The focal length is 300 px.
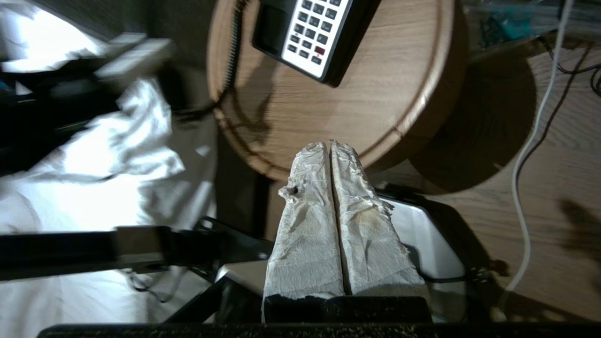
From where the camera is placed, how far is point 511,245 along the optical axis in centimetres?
81.1

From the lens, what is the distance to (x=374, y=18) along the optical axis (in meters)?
0.344

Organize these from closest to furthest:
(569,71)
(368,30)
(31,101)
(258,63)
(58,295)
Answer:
1. (31,101)
2. (368,30)
3. (258,63)
4. (569,71)
5. (58,295)

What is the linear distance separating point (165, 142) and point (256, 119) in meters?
0.424

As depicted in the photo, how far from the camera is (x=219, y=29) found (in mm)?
513

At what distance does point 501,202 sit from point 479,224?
86 millimetres

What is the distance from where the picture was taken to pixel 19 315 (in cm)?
100.8

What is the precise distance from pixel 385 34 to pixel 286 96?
16.1 centimetres

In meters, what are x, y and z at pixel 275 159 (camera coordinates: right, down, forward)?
(-0.040, -0.019, 0.468)

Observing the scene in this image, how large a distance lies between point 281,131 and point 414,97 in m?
0.200

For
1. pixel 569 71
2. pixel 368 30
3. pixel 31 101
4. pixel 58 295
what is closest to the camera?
pixel 31 101

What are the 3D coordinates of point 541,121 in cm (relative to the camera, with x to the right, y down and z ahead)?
(62.0, -13.0, 76.7)

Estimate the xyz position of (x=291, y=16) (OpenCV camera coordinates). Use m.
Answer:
(-0.013, -0.195, 0.375)

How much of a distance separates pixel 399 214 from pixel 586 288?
1.625 ft

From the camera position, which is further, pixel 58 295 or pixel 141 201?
pixel 58 295

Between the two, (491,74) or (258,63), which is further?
(491,74)

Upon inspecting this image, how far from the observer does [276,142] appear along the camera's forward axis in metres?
0.463

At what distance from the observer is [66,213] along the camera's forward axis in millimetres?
932

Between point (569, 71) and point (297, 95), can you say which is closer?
point (297, 95)

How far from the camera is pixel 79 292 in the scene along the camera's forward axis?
0.950 meters

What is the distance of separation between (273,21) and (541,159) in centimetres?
77.6

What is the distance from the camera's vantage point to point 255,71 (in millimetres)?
476

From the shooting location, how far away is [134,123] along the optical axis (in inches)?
28.83
